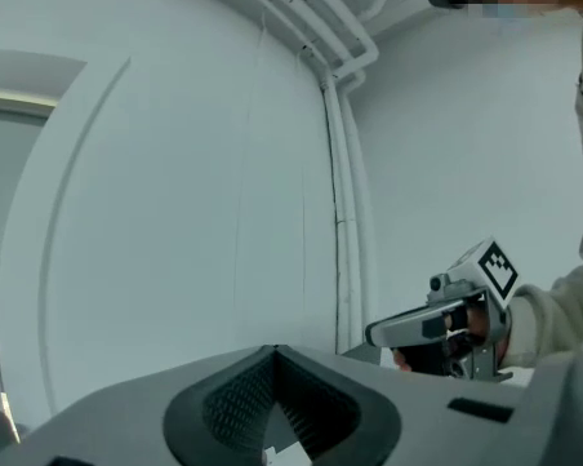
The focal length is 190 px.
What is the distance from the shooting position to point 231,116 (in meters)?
0.702

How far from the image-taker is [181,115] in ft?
1.782

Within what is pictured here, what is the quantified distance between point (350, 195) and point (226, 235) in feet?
2.499

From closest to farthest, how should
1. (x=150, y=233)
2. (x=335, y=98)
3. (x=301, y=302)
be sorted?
(x=150, y=233)
(x=301, y=302)
(x=335, y=98)

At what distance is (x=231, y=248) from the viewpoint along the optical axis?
1.889 feet

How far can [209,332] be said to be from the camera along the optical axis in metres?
0.454

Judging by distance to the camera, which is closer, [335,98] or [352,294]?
[352,294]

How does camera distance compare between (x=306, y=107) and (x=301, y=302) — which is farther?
(x=306, y=107)

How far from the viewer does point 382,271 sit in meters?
1.024

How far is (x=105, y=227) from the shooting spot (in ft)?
1.109

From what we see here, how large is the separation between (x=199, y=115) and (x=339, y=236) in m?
0.815

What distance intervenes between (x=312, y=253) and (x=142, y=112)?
80.2 centimetres

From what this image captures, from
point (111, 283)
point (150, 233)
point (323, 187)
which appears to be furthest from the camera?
point (323, 187)

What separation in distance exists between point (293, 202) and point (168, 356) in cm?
71.0

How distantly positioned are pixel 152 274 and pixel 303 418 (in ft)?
1.542

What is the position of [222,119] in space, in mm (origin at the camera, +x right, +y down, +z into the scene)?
(-249, -433, 666)

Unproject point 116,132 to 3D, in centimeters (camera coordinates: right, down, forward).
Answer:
(-45.9, -28.9, 38.9)

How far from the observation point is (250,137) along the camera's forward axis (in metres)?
0.752

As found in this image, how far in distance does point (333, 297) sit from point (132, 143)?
0.951 metres

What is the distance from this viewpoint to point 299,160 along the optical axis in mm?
955

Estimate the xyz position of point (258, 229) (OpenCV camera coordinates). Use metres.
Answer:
(-0.113, -0.014, 0.669)

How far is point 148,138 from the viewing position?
45.5cm
